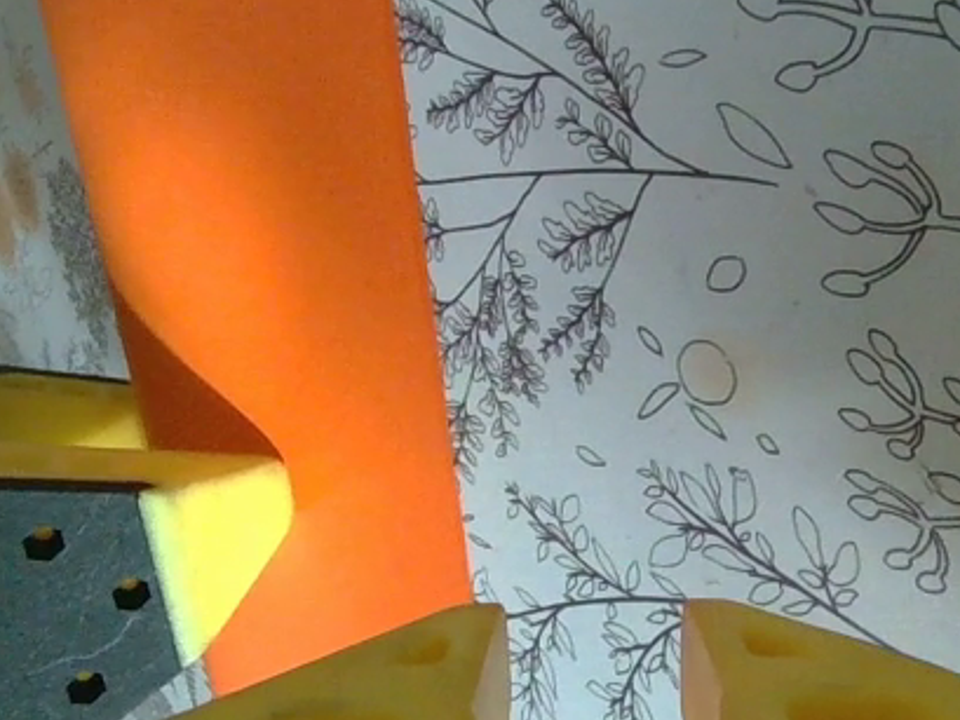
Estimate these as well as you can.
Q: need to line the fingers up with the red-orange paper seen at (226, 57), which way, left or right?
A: left
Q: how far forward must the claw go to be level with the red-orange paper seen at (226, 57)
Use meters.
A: around 0.104m
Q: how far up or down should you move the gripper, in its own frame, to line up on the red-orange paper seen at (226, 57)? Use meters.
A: up 0.040m
